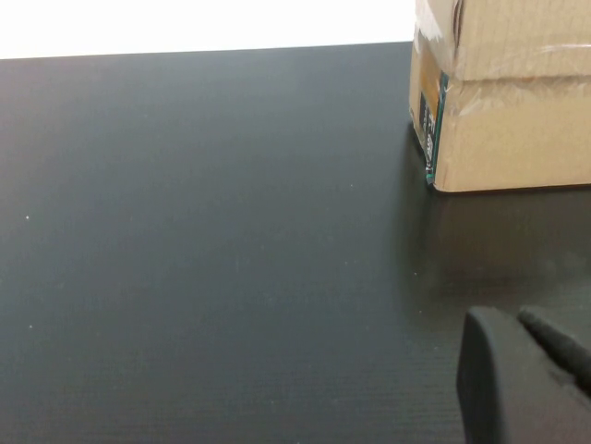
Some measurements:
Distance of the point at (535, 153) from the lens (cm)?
I'd say 32.4 cm.
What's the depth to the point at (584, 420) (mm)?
Estimated at 71 mm.
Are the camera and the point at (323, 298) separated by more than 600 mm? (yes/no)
No.
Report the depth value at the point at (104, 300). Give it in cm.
Looks like 29.8 cm.
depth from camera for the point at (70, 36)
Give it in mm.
It's about 552 mm away.
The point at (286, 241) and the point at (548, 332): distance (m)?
Straight line: 0.231 m.
